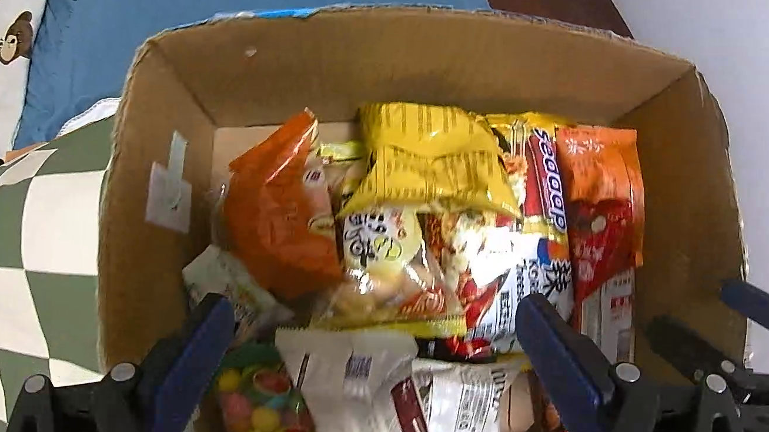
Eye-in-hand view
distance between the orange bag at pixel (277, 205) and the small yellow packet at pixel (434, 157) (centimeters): 8
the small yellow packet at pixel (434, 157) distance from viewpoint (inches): 7
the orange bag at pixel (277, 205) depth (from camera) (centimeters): 17
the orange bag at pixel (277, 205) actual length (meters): 0.09
